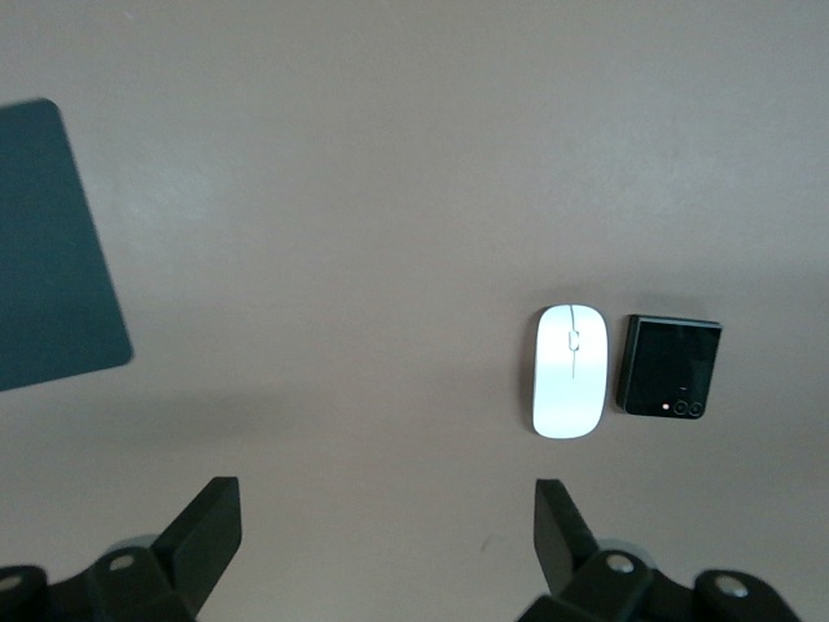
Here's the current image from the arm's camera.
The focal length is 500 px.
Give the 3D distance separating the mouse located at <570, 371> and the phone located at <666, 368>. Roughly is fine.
88 millimeters.

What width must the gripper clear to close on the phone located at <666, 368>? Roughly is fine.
79 millimeters.

